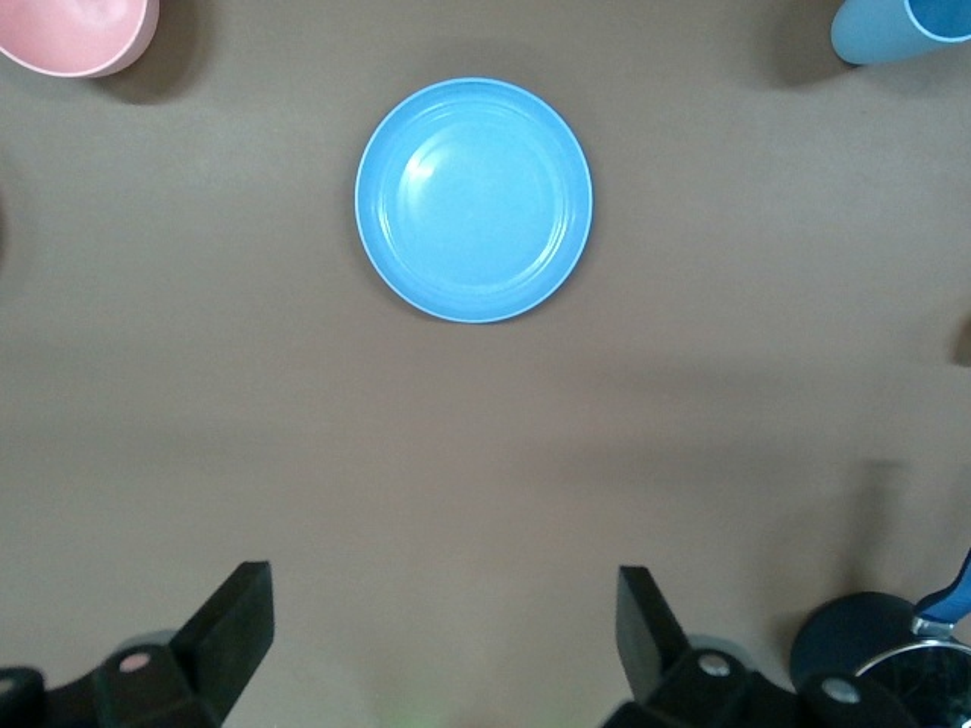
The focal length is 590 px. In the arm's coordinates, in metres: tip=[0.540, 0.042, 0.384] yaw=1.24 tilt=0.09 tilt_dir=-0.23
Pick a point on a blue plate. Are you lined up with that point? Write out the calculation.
Blue plate: at (474, 196)
Spot straight below the gripper: (469, 347)
Gap right in the picture ≈ 0.006 m
Gap up in the picture ≈ 0.133 m
Picture right, in the arm's axes = (cos(yaw), sin(yaw)) = (cos(1.24), sin(1.24)) = (0.325, 0.946)
Picture up, in the arm's axes = (-sin(yaw), cos(yaw)) = (-0.946, 0.325)
Move = gap right * picture right + gap up * picture up = 0.006 * (0.325, 0.946) + 0.133 * (-0.946, 0.325) = (-0.124, 0.049) m
Target = tip + move = (0.540, 0.042) + (-0.124, 0.049) = (0.416, 0.091) m
Length of the move = sqrt((-0.124)^2 + 0.049^2) = 0.133 m
Lined up (within 0.02 m)? 0.133 >= 0.02, so no
